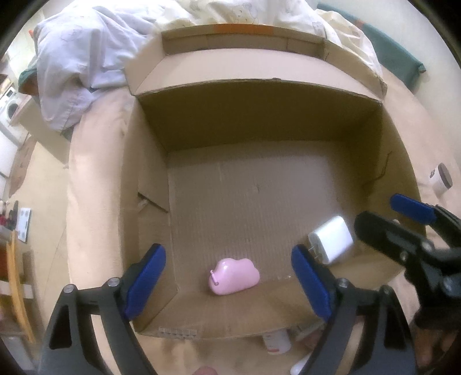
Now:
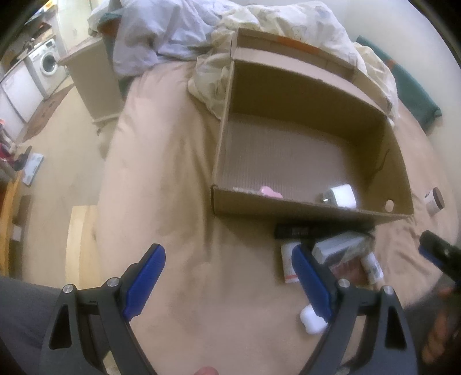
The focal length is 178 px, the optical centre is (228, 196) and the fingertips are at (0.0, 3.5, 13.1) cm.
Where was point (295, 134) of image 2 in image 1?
[259, 158]
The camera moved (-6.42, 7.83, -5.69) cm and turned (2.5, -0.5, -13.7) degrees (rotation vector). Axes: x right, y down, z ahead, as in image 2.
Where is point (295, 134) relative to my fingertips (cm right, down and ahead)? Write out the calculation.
In image 1: (259, 158)
Lens distortion: too large to triangulate
Depth by eye: about 27.8 cm
Right of the camera: about 11.4 cm
Down from the camera: about -10.5 cm
Offset = (right, down, depth) - fingertips = (11.4, -10.5, 27.8) - (0.0, 3.5, 13.1) = (11.4, -14.0, 14.7) cm
Between the fingers? no
